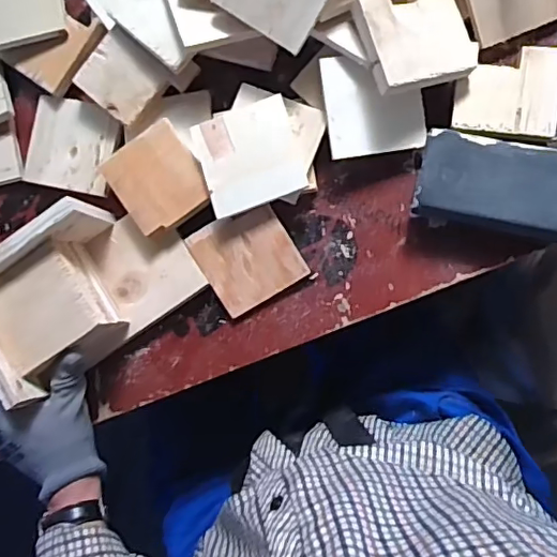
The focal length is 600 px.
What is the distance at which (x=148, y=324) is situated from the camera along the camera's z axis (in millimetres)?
574

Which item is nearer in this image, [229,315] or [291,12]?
[291,12]

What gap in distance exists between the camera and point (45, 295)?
20.56 inches

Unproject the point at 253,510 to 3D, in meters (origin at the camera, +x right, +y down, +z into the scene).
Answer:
(-0.018, 0.168, 0.433)

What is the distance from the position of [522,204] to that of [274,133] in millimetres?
226

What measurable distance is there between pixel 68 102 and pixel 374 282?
1.153ft

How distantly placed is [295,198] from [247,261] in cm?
7.4

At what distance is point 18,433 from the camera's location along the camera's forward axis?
52.2 centimetres

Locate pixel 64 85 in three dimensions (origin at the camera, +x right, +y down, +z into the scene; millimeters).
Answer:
(-212, -192, 590)

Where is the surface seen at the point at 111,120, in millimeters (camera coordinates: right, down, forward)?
(-163, -155, 584)

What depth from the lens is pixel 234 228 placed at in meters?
0.560

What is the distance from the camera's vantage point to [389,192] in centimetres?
56.2

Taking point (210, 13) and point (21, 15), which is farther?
point (21, 15)

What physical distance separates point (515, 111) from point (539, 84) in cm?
3.1

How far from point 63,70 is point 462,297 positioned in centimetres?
68.9

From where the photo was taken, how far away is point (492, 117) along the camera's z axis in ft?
1.755

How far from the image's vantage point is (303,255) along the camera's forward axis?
1.855ft

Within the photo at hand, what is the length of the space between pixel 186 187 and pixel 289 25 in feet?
0.553

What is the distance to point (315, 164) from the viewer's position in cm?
56.4

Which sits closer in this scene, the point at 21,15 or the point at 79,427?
the point at 79,427

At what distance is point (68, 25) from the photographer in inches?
23.14
